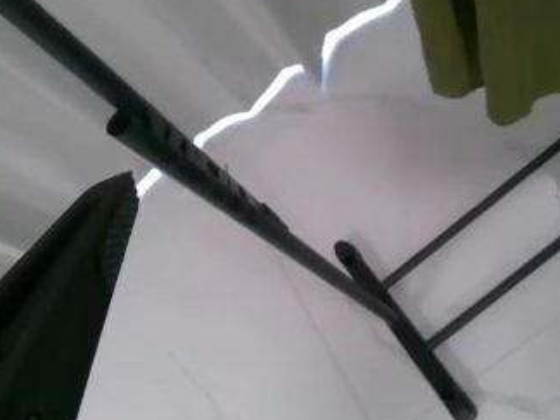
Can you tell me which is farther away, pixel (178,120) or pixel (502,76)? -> The farther one is pixel (178,120).
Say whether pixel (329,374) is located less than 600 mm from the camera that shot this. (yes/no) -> No.
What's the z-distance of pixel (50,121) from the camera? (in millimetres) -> Around 1172 mm.
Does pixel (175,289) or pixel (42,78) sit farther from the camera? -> The more distant is pixel (175,289).
